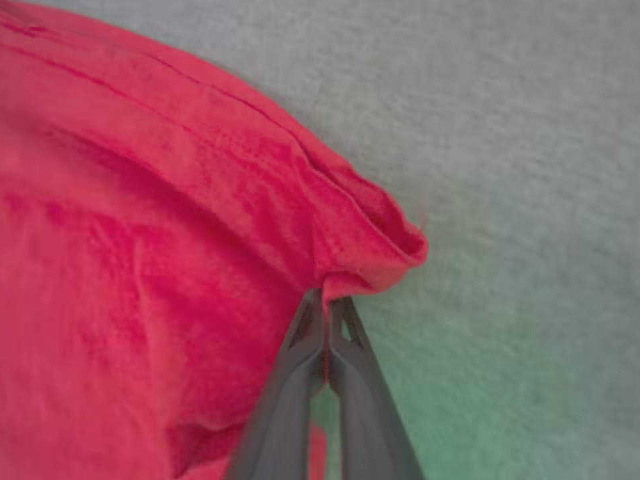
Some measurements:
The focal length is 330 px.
Give the depth of the point at [601, 286] relative to the camera. Roughly is fine.

Estimated at 11 centimetres.

Depth order question: does the point at [176, 24] come after the point at [539, 181] going away from the camera?

Yes

What is the distance between the camera and the point at [443, 334]? Roughly is fine.

Approximately 11 centimetres.

